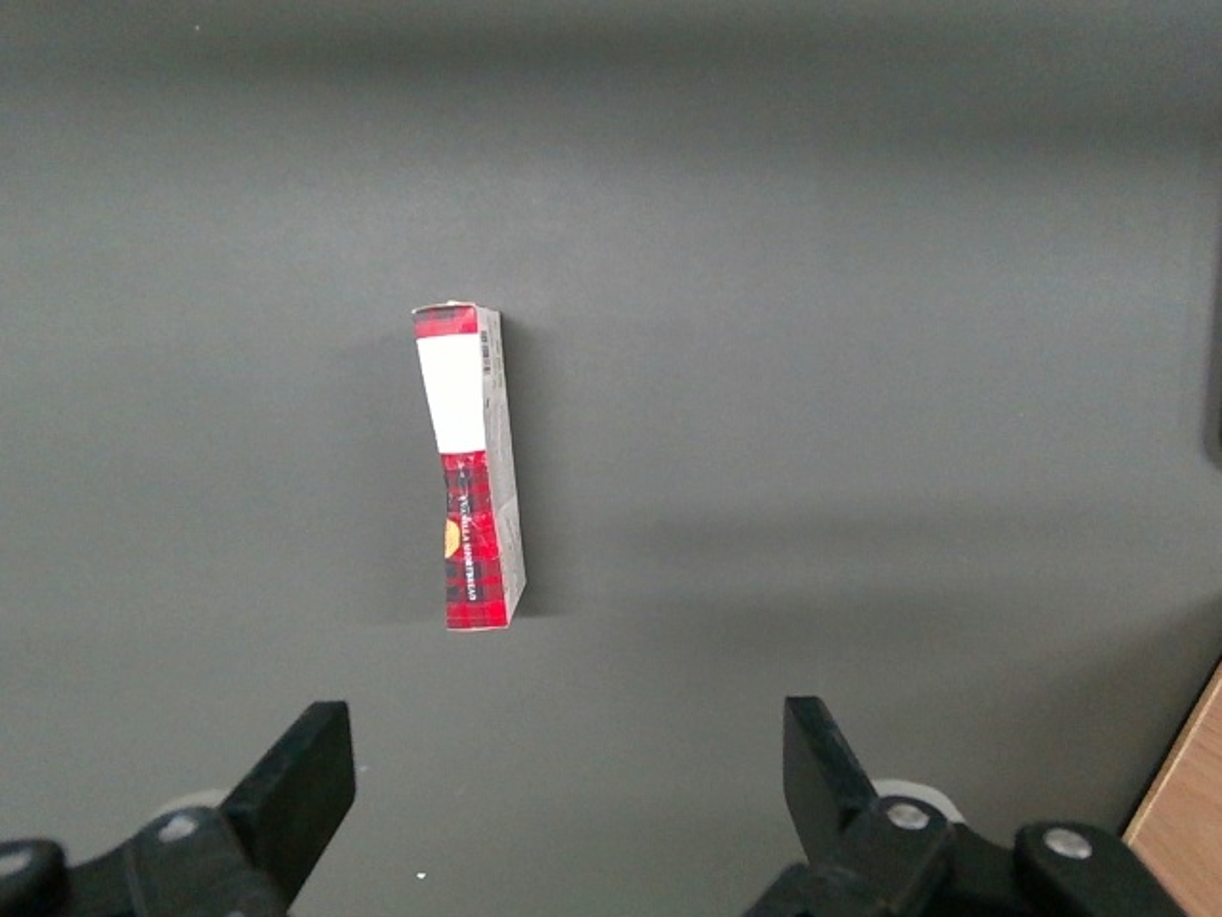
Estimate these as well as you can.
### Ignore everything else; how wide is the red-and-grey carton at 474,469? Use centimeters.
4.8

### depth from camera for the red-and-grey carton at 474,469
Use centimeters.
48.0

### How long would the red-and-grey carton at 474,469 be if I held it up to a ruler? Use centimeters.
21.5

